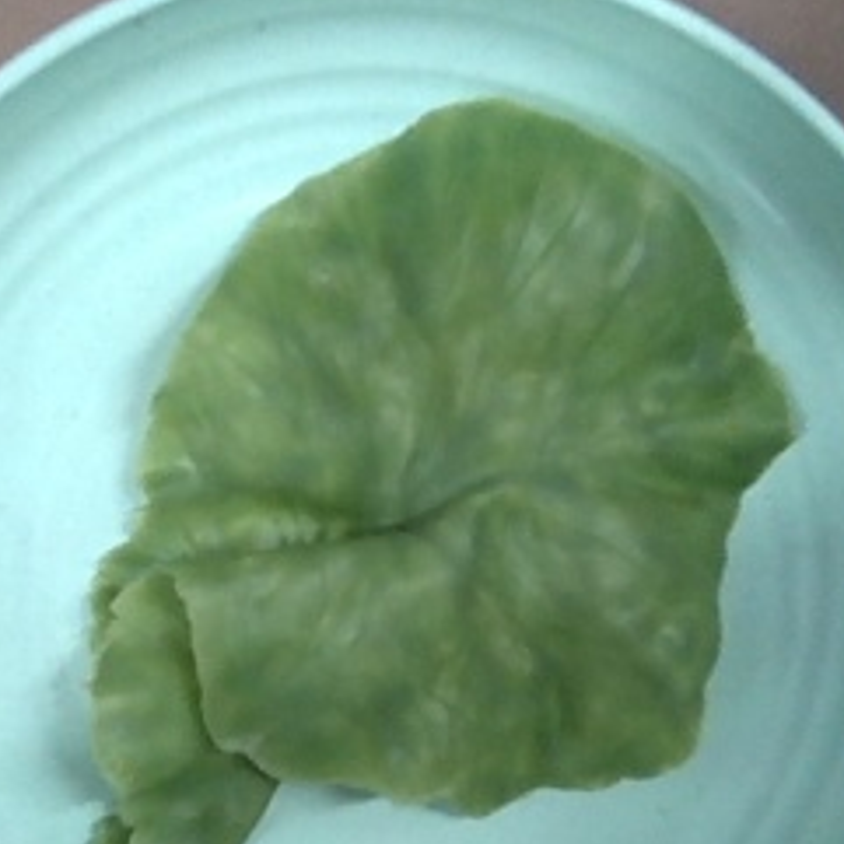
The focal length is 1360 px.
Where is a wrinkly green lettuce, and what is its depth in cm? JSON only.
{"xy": [471, 411], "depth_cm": 21.8}
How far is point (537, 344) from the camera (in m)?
0.218
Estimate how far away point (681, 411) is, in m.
0.225
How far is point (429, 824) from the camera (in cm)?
23.2
